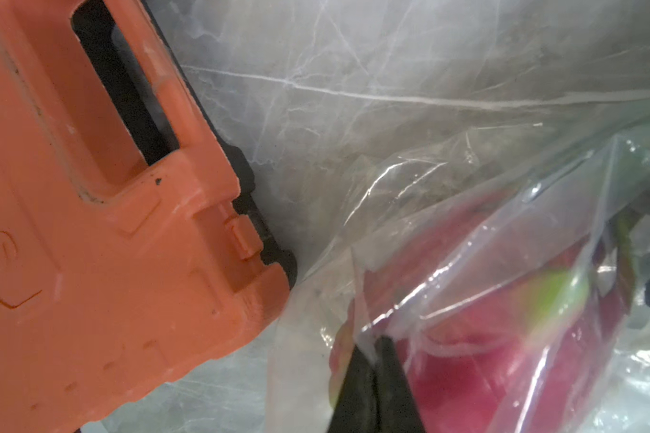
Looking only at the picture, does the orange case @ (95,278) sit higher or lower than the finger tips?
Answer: higher
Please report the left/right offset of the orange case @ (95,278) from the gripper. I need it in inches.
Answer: left by 5.1 inches
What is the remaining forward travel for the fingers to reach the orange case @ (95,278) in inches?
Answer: approx. 2.0 inches
